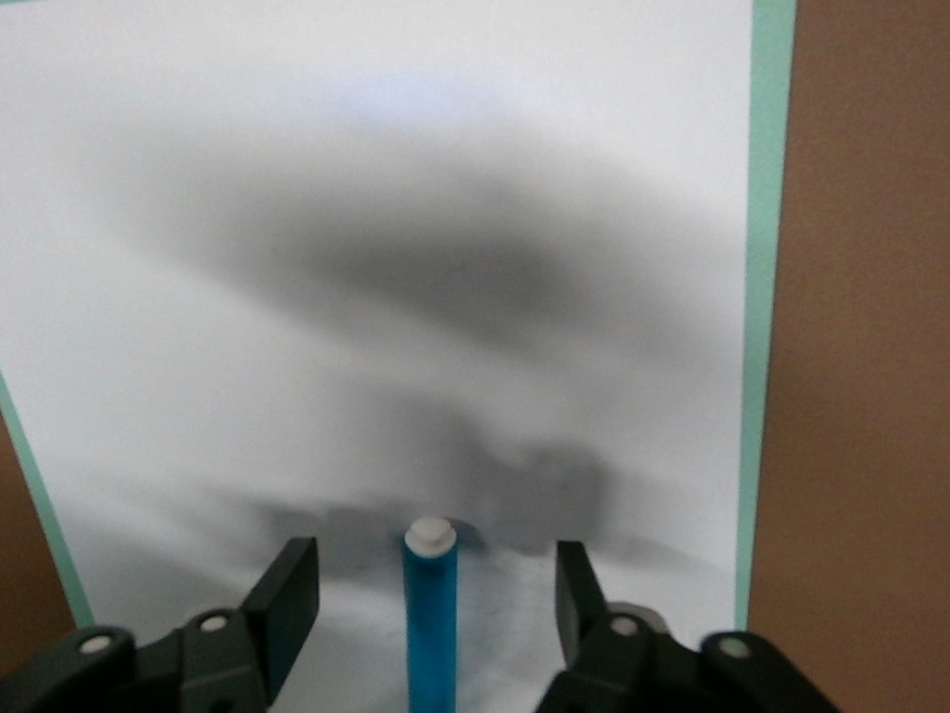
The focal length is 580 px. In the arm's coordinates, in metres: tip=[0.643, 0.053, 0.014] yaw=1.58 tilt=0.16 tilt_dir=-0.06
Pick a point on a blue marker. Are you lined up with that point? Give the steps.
Blue marker: pixel (431, 553)
Going straight down, the gripper lands at: (441, 563)
Error right in the picture ≈ -0.003 m
Error up in the picture ≈ 0.003 m
Picture right, in the arm's axes = (cos(yaw), sin(yaw)) = (cos(1.58), sin(1.58)) = (-0.009, 1.000)
Picture up, in the arm's axes = (-sin(yaw), cos(yaw)) = (-1.000, -0.009)
Move = error right · picture right + error up · picture up = -0.003 · (-0.009, 1.000) + 0.003 · (-1.000, -0.009) = (-0.003, -0.003) m
Target = tip + move = (0.643, 0.053) + (-0.003, -0.003) = (0.640, 0.050) m
Distance to move = √((-0.003)² + (-0.003)²) = 0.004 m
Lined up (within 0.02 m)? 0.004 < 0.02, so yes
